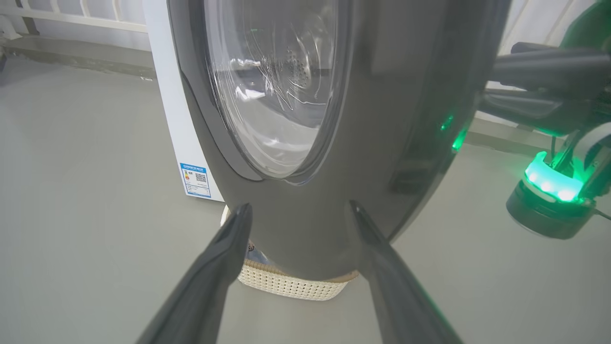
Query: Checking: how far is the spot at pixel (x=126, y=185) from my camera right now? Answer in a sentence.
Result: I'd estimate 63 centimeters.
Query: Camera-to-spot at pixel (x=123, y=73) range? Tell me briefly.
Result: Depth: 115 centimeters.
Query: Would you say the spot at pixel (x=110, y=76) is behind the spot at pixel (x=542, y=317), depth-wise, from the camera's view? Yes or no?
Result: yes
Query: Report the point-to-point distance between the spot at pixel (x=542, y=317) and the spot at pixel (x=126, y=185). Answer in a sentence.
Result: The distance is about 109 centimeters.
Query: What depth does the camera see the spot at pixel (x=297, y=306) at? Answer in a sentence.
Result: It's 47 centimeters away.
